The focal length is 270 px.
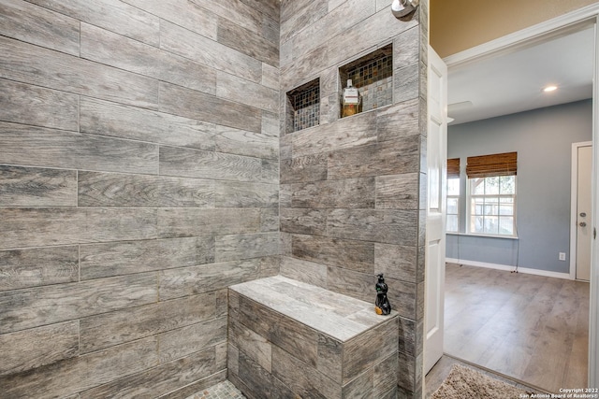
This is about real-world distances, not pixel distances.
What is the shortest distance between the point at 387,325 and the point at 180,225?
4.27ft

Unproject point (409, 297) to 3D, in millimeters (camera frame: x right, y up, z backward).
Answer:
(571, -510, -1377)

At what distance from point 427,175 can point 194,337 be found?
1701 mm

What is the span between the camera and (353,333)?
1182mm

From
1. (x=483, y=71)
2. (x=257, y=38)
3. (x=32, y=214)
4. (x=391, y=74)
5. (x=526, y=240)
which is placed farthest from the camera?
(x=526, y=240)

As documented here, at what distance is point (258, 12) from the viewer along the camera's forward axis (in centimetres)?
203

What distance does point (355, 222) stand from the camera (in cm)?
163

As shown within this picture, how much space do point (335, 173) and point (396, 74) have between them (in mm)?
659

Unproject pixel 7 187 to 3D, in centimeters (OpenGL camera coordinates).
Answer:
(-128, 5, -116)

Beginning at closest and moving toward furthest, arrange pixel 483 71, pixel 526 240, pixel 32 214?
pixel 32 214 → pixel 483 71 → pixel 526 240

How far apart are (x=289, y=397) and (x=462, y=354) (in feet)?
5.24

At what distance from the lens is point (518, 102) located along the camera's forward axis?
14.2 ft

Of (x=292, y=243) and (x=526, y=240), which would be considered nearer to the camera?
(x=292, y=243)

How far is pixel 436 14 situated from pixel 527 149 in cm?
396

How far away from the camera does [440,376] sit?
1.88 meters

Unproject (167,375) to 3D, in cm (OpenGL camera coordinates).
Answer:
(-77, -103, -155)

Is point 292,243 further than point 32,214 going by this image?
Yes

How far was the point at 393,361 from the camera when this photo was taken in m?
1.38

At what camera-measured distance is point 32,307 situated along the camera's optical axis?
3.95 feet

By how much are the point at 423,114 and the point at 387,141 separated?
8.7 inches

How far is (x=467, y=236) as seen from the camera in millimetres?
5453

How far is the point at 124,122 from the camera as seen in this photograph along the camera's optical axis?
56.5 inches

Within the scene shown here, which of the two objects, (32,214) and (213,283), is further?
(213,283)
